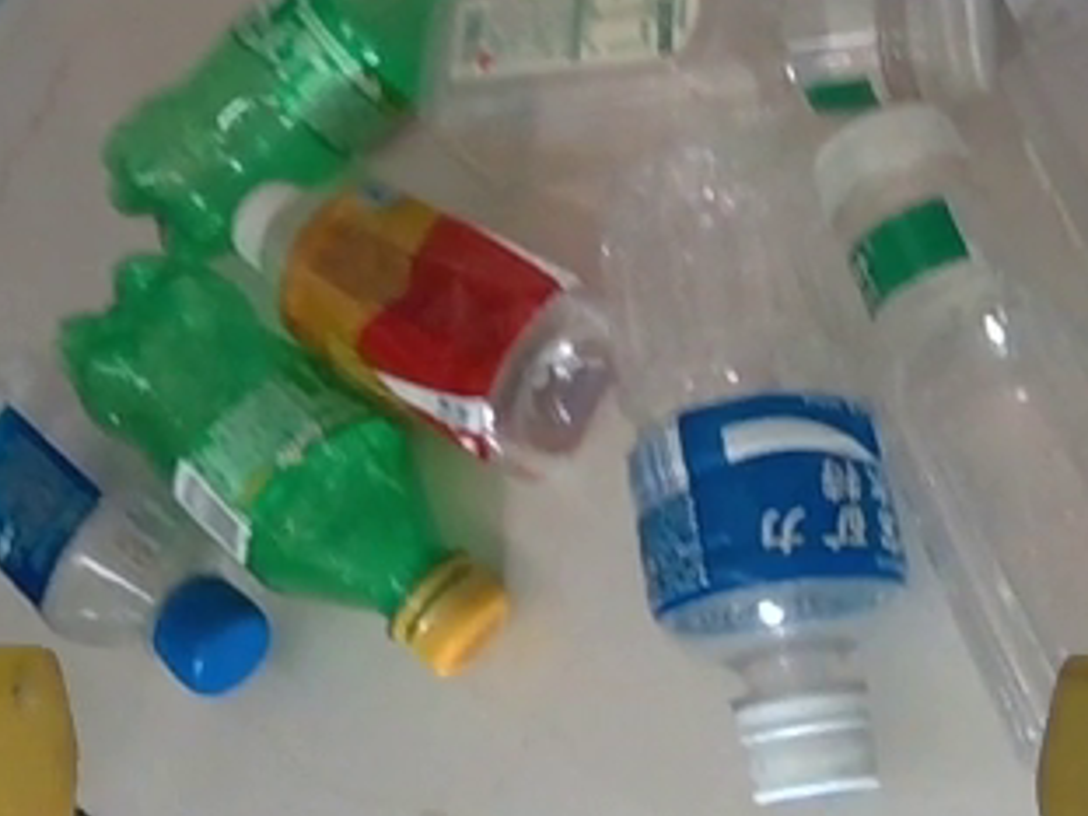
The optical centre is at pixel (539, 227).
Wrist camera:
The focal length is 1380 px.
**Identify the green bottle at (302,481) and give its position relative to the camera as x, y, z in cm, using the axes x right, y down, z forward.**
-6.7, 7.1, 38.7

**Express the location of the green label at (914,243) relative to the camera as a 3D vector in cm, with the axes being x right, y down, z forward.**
9.3, 0.4, 34.0

